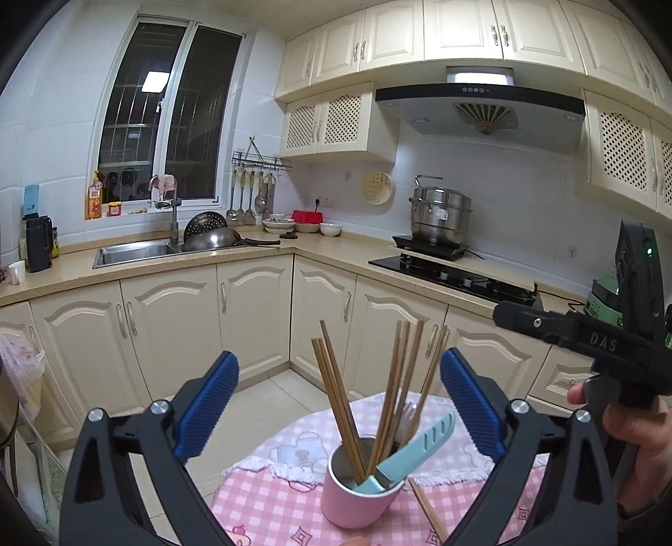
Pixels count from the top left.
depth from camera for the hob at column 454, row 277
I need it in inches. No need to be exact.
37
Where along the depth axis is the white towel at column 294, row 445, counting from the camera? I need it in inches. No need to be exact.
13
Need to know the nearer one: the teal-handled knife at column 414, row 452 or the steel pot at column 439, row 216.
teal-handled knife
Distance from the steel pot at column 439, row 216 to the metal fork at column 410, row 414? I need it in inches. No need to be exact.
37
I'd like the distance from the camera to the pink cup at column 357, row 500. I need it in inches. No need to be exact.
7
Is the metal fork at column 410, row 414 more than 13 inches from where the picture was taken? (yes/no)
No.
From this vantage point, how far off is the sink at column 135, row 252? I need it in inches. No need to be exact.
37
